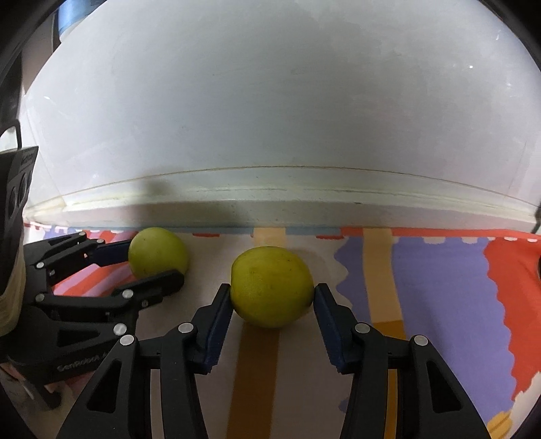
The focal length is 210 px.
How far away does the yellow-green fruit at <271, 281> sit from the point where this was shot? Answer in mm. Around 99 mm.
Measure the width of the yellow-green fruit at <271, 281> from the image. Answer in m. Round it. Around 0.04 m.
